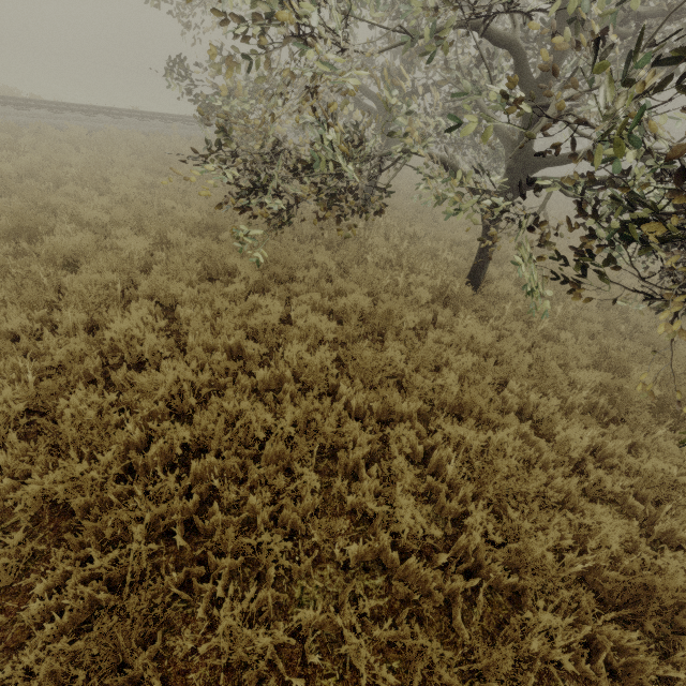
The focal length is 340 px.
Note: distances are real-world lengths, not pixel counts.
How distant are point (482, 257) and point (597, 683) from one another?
6.94 m

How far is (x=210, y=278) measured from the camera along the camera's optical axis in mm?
7281

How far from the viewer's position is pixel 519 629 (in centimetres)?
294

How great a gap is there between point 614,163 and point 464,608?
423cm

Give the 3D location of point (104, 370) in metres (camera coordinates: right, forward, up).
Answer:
(-3.28, 4.72, -0.38)

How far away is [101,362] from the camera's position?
4.62 metres

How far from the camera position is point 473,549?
10.9 feet

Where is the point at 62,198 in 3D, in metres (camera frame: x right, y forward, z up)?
(-6.36, 7.78, 3.27)

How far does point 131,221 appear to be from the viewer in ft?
25.4

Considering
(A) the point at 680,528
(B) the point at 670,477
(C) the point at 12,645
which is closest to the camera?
(C) the point at 12,645

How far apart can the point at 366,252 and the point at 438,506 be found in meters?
7.19

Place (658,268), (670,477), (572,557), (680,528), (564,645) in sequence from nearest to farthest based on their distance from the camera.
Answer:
(564,645) < (572,557) < (680,528) < (670,477) < (658,268)

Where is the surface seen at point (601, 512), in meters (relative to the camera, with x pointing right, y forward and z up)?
(2.96, 3.92, -1.94)

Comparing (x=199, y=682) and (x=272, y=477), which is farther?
(x=272, y=477)

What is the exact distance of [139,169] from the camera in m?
11.3

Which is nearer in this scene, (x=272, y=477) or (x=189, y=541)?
(x=189, y=541)

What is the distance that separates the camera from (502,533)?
3812 mm

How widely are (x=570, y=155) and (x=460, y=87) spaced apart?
5273mm

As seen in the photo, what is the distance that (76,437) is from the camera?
3324 millimetres

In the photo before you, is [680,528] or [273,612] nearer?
[273,612]

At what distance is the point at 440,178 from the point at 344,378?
4.28 metres

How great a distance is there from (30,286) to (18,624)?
4372mm

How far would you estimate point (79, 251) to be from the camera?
266 inches
